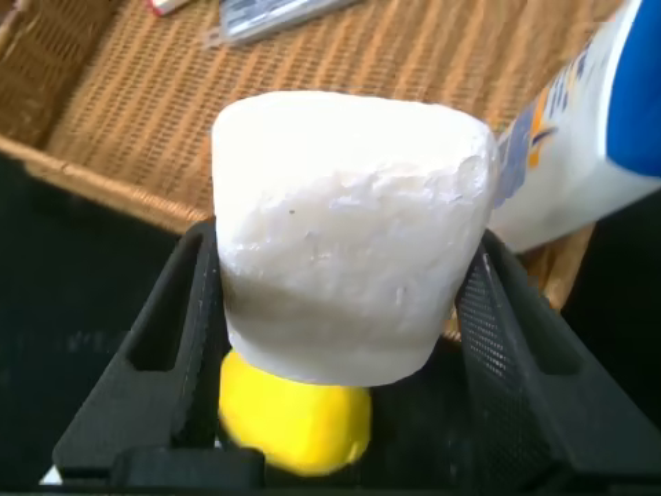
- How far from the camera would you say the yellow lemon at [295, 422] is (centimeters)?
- around 20.0 centimeters
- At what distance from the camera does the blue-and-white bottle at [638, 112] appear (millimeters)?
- around 105 millimeters
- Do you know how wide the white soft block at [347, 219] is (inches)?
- around 2.4 inches
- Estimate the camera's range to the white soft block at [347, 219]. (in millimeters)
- around 99 millimeters
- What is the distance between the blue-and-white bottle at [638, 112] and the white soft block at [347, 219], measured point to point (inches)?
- around 2.9 inches
